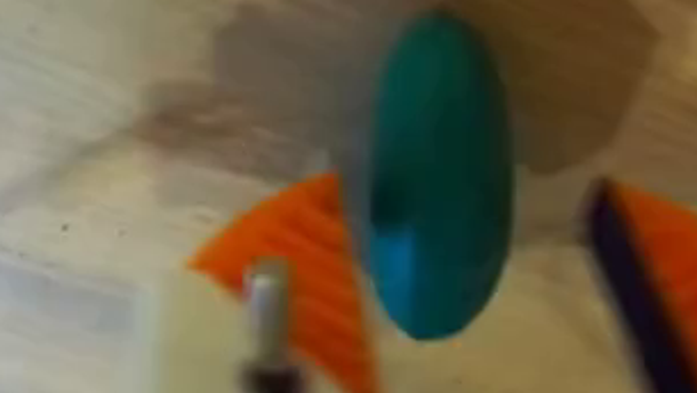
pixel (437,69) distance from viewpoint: 17.8 cm
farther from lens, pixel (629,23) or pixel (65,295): Pixel (65,295)
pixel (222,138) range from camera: 19.7 cm
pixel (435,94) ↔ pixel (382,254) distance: 4.4 cm
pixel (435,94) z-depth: 18.8 cm
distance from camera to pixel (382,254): 20.9 cm
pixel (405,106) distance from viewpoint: 19.3 cm
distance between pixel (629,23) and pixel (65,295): 15.8 cm
